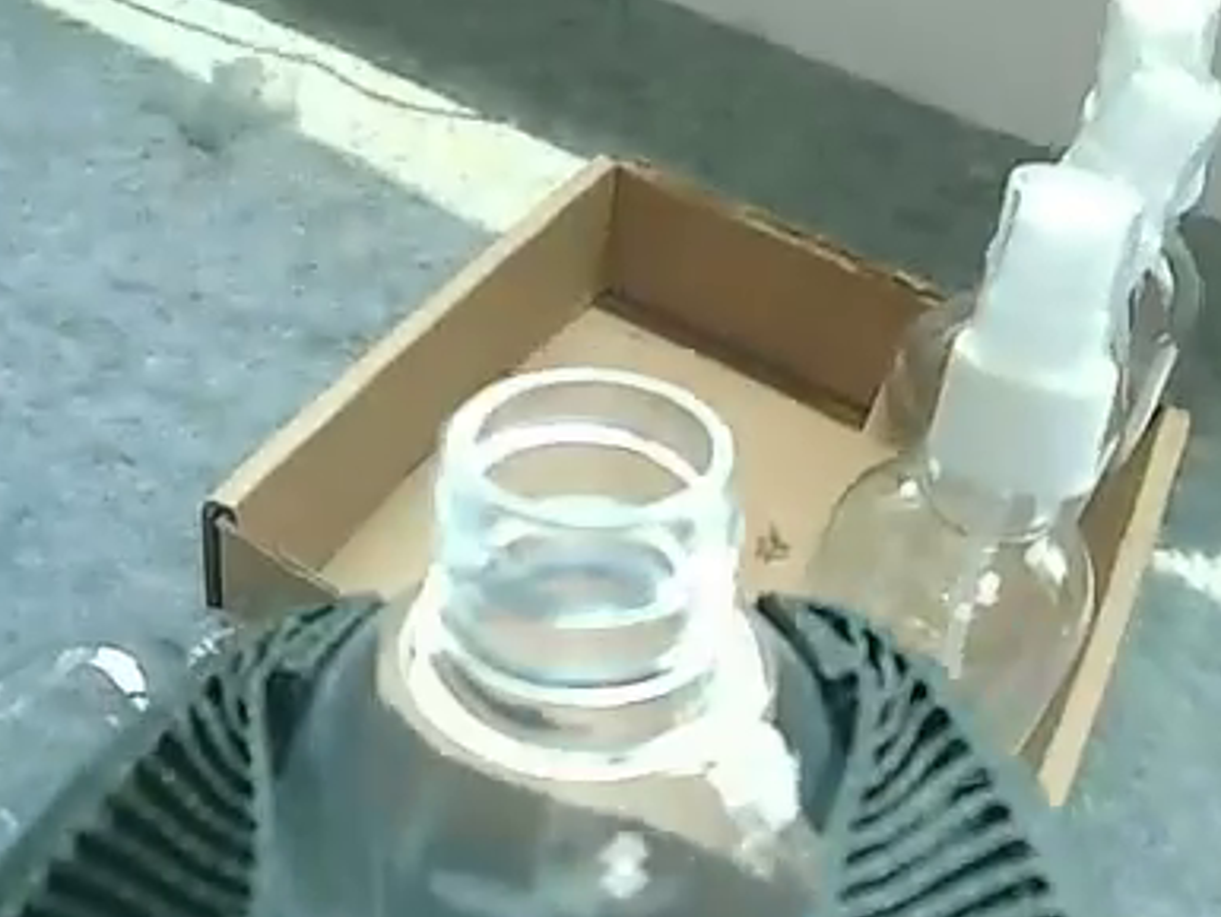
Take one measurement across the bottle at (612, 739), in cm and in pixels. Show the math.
Real size ≈ 3.7 cm
Edge pixels: (293, 739), (816, 739)
Size in pixels = 816 - 293 = 523 px
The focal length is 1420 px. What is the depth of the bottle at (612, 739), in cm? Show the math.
Distance from the camera = focal length * real size / size in pixels = 1420 * 3.7 / 523 = 10.0 cm
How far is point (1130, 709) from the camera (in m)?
0.305
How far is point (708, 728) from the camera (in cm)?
10.0
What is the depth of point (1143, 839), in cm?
28.1
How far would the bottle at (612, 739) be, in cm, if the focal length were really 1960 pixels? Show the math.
Distance from the camera = focal length * real size / size in pixels = 1960 * 3.7 / 523 = 13.9 cm
